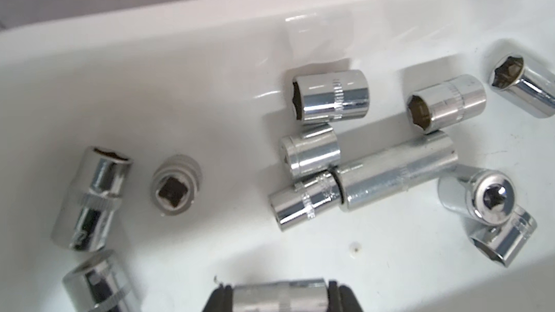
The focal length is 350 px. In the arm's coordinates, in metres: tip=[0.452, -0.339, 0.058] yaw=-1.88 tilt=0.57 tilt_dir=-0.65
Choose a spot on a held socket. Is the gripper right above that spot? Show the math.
Held socket: at (277, 308)
Going straight down, the gripper lands at: (283, 305)
Offset right in the picture ≈ -0.004 m
Offset up in the picture ≈ 0.005 m
Picture right, in the arm's axes = (cos(yaw), sin(yaw)) = (cos(-1.88), sin(-1.88)) = (-0.304, -0.953)
Picture up, in the arm's axes = (-sin(yaw), cos(yaw)) = (0.953, -0.304)
Move = offset right × picture right + offset up × picture up = -0.004 × (-0.304, -0.953) + 0.005 × (0.953, -0.304) = (0.006, 0.002) m
New position = tip + move = (0.452, -0.339) + (0.006, 0.002) = (0.458, -0.337) m
Distance to move = √(0.006² + 0.002²) = 0.006 m
Lined up (within 0.02 m)? 0.006 < 0.02, so yes
